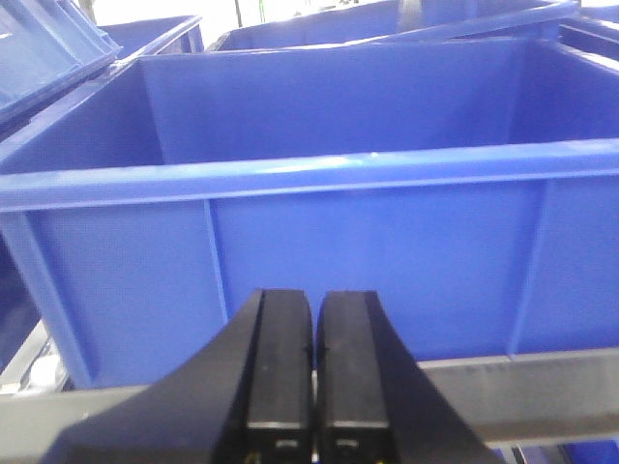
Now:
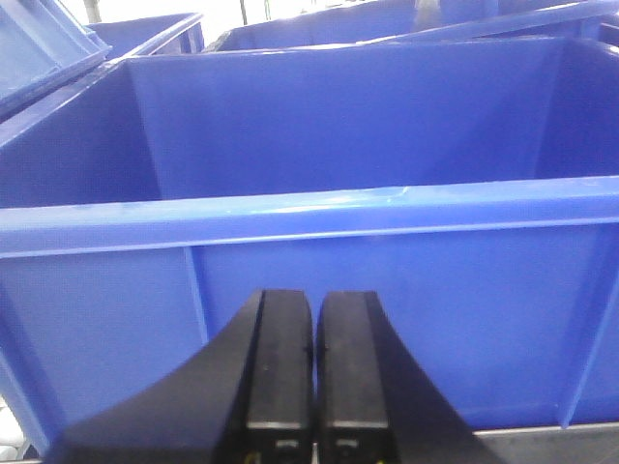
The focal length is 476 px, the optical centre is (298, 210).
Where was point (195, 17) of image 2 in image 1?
[195, 20]
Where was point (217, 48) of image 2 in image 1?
[217, 48]
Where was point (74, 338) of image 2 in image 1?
[111, 278]
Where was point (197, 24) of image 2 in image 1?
[196, 26]
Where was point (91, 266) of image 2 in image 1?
[127, 215]
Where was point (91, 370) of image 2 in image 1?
[123, 307]
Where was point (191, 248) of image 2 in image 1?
[201, 201]
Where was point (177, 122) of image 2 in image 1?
[183, 114]
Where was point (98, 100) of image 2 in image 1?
[115, 92]
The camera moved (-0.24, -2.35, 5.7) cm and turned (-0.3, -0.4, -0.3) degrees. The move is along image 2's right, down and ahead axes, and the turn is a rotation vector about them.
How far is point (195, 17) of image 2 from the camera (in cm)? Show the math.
Match in image 1: (195, 20)
Lens distortion: small
With the camera's turn undone = (195, 20) rotated by (0.3, 0.4, 0.3) degrees = (199, 17)
Parallax in x = 199 - 195 = 4 px, too small to triangulate
Estimated depth ≈ 95.7 cm
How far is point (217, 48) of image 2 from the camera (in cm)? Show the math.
Match in image 1: (217, 48)
Lens distortion: small
With the camera's turn undone = (217, 48) rotated by (0.3, 0.4, 0.3) degrees = (221, 45)
Parallax in x = 221 - 217 = 4 px, too small to triangulate
Estimated depth ≈ 71.2 cm
